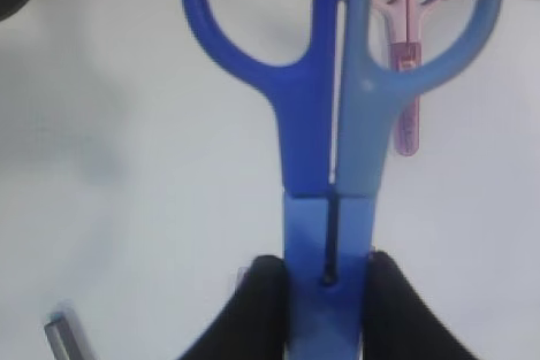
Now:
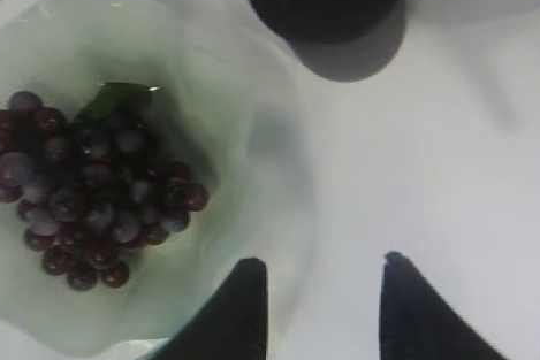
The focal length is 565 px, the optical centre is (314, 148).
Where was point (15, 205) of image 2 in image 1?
out of view
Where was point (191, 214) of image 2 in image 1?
out of view
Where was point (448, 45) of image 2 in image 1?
out of view
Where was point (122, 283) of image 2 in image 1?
out of view
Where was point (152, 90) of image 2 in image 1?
out of view
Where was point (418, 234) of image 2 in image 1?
[82, 211]
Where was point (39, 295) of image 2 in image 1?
out of view
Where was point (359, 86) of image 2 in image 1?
out of view
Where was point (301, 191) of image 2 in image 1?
out of view
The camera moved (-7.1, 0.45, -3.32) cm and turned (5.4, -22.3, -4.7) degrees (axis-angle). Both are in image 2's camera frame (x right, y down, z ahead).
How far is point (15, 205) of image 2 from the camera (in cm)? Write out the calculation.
In image 1: out of view, so can't triangulate
Depth by eye ≈ 38.4 cm
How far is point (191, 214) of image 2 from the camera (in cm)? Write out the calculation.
In image 1: out of view, so can't triangulate
Depth by eye ≈ 37.9 cm
